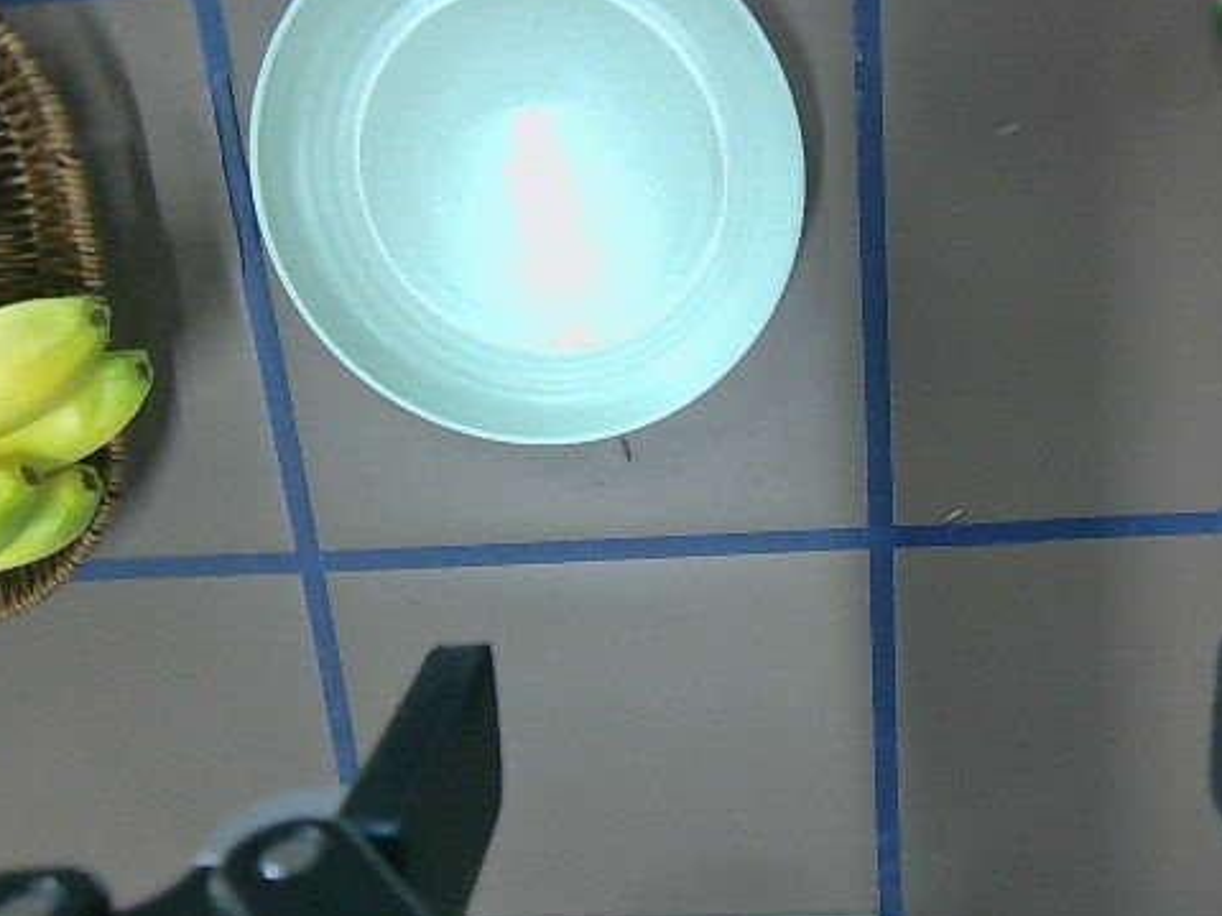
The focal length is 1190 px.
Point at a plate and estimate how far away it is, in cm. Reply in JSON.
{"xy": [529, 149], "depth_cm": 43.7}
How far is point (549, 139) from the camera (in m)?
0.436
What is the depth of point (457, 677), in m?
0.133
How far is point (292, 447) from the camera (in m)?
0.483
